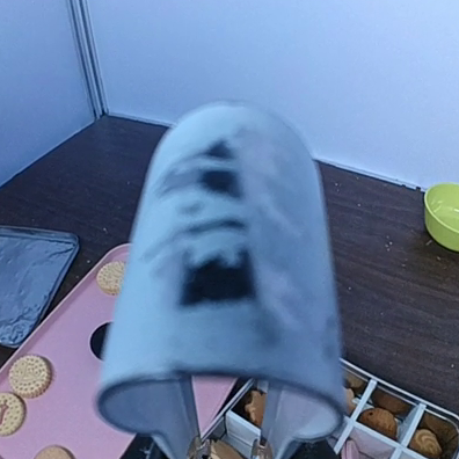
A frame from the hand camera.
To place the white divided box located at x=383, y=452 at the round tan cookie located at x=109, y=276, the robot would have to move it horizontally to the left in the image.
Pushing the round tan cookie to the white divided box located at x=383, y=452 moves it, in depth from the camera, closer
